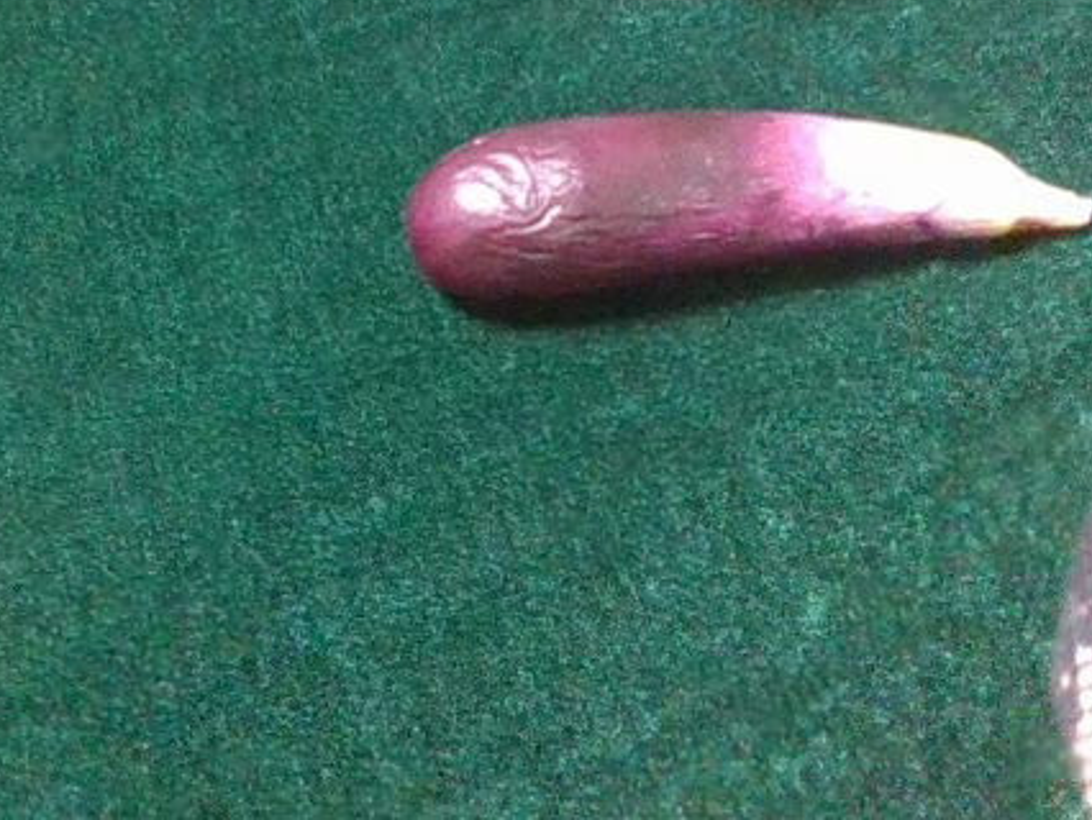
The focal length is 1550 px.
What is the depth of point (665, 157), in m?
0.379
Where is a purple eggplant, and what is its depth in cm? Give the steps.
Location: (713, 201)
Edges: (409, 231), (998, 152)
Size in the image = √((998 − 409)² + (231 − 152)²) = 594 px
Actual size ≈ 15.3 cm
Distance from the camera = focal length × actual size / size in the image = 1550 × 15.3 / 594 = 39.9 cm
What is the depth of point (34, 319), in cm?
41.2
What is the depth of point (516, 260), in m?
0.378
